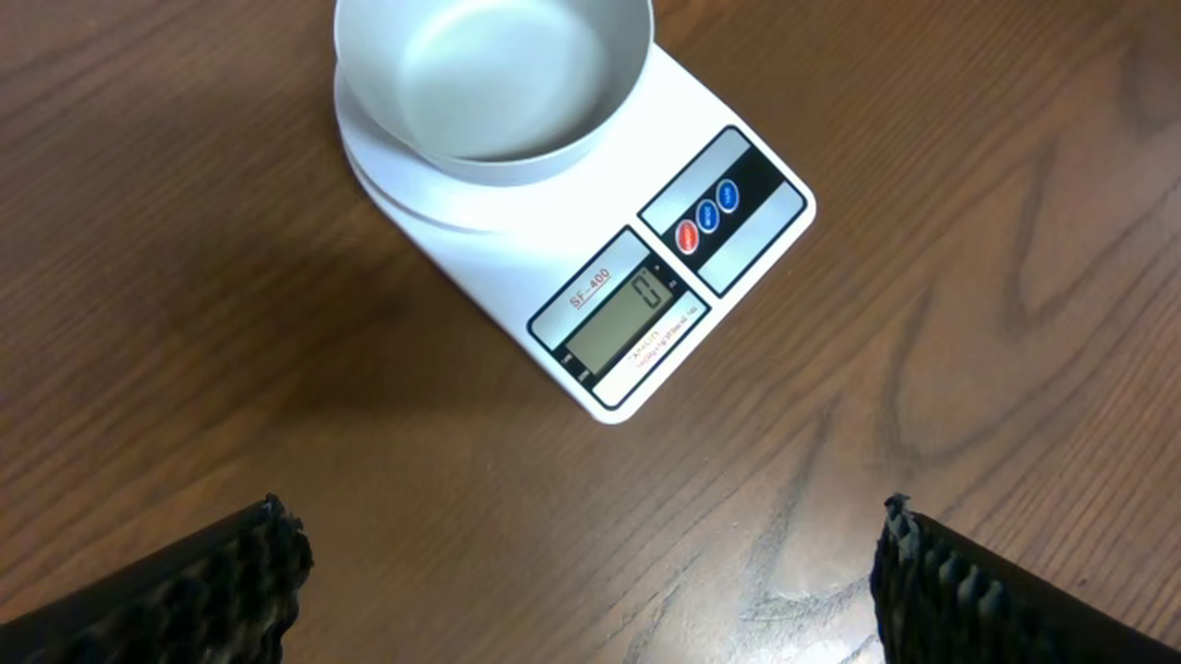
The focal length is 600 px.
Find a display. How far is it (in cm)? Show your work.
Position in the image: (641, 297)
Endpoints: (580, 360), (659, 281)
Size in pixels = √((659 - 580)² + (360 - 281)²) = 112 px
True size ≈ 5.1 cm
Distance = focal length × true size / size in pixels = 600 × 5.1 / 112 = 27.3 cm
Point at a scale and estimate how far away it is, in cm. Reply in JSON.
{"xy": [609, 257], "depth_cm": 27.2}
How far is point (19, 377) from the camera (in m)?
0.269
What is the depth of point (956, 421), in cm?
28.8
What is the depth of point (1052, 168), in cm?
31.8
